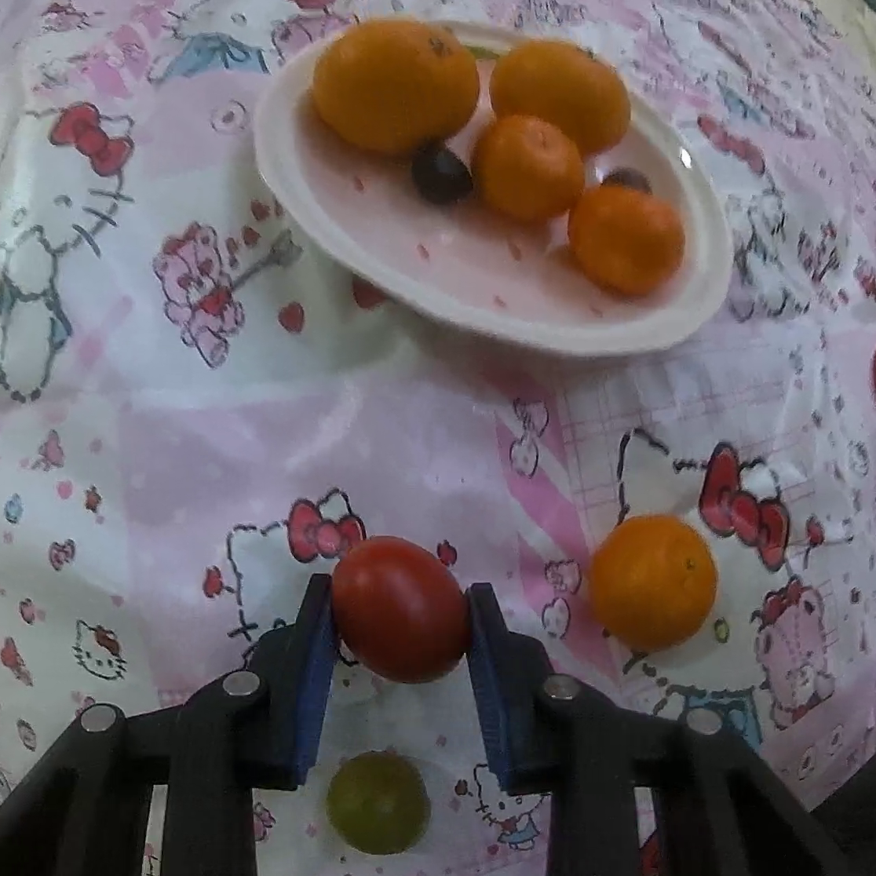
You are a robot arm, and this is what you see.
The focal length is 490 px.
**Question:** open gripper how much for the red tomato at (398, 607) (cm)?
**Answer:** 3.6

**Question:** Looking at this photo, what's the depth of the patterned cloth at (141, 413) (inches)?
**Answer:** 5.2

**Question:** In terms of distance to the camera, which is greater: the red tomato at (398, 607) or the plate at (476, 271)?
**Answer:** plate

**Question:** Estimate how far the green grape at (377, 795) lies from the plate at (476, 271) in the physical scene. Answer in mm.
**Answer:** 169

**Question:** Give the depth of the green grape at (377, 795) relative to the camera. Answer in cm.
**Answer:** 10.9

